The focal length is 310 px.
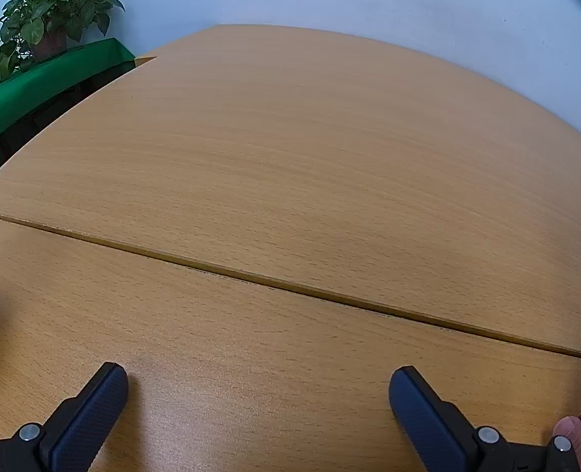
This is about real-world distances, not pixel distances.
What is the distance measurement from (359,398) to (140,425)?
0.086 metres

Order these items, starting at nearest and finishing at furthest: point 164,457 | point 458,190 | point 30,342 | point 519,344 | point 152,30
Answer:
1. point 164,457
2. point 30,342
3. point 519,344
4. point 458,190
5. point 152,30

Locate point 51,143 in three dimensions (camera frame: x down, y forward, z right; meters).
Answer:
(-0.103, 0.235, -0.232)

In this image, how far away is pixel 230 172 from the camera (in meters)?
0.198

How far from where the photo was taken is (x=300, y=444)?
9.5 cm

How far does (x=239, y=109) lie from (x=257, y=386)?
0.236m

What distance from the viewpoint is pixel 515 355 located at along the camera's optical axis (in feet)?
0.400

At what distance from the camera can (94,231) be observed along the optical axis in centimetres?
15.7

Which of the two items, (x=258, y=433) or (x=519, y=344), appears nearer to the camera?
(x=258, y=433)

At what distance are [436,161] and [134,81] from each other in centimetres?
36.5

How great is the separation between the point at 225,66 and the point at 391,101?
216mm

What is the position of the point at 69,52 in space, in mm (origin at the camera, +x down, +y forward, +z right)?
(-561, 610, -600)

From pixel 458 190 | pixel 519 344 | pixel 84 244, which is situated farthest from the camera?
pixel 458 190

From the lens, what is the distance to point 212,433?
94 millimetres

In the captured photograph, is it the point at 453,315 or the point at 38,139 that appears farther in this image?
the point at 38,139

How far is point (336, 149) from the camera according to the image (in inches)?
8.84

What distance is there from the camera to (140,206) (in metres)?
0.172

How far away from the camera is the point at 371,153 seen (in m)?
0.226

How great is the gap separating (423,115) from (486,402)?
0.289 meters

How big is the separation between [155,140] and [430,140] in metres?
0.238

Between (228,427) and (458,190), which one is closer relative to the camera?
(228,427)

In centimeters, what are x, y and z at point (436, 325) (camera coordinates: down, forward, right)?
(4.0, 13.3, 7.1)

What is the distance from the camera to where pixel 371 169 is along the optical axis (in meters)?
0.211
